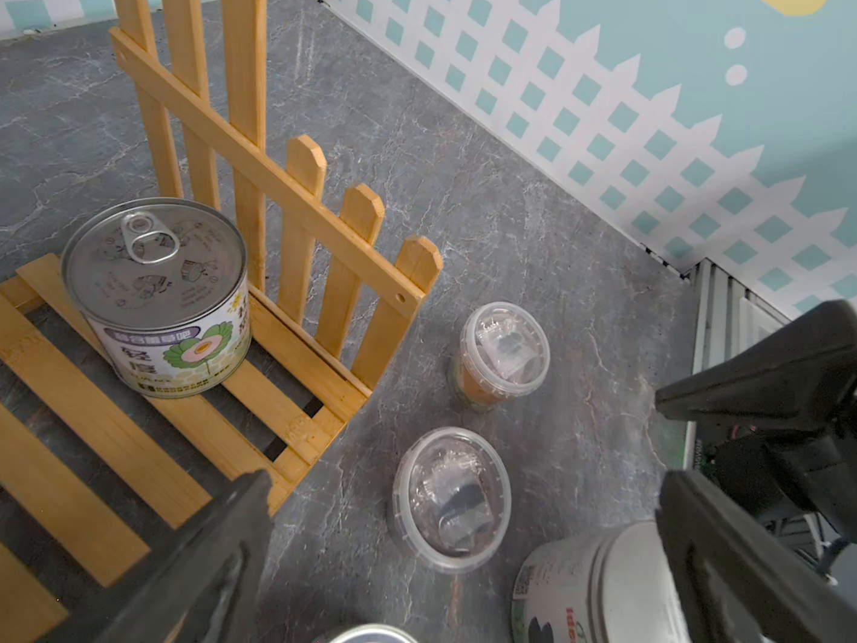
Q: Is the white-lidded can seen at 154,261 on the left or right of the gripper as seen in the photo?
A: left
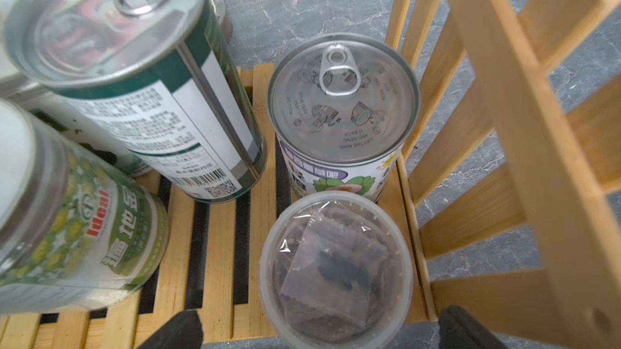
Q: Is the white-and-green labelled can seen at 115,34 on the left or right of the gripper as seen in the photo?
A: left
